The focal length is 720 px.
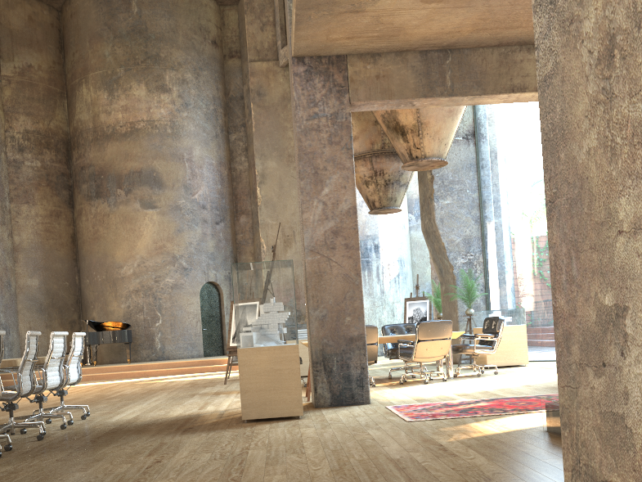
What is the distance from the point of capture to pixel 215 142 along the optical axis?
22838mm

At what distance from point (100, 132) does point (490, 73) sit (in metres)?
16.0

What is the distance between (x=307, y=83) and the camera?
8174 mm

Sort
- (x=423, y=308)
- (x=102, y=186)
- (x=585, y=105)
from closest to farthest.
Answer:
(x=585, y=105) → (x=423, y=308) → (x=102, y=186)

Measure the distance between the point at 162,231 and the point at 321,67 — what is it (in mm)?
14014

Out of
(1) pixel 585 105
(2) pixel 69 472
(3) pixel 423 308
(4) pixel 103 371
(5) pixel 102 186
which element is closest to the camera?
(1) pixel 585 105

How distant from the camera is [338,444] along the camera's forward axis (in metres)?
5.06

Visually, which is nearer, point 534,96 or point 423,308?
point 534,96

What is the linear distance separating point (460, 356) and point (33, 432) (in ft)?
28.1

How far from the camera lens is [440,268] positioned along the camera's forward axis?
607 inches

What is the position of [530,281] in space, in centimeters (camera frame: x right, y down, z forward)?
(913, 177, 3150)

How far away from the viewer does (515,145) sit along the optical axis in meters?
18.4

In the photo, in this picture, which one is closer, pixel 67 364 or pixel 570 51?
pixel 570 51

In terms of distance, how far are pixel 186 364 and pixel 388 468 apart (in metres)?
15.3

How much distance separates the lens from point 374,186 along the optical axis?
17.3m

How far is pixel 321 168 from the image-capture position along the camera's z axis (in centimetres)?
806

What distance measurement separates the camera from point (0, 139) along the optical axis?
21170 mm

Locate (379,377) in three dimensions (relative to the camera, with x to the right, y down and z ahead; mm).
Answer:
(983, 2303, 11975)

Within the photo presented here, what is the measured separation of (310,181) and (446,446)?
158 inches

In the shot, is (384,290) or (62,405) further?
(384,290)

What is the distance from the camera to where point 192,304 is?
21325 millimetres

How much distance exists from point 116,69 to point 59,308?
7.29 m

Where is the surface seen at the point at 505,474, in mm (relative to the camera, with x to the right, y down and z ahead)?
(983, 1232, 3701)
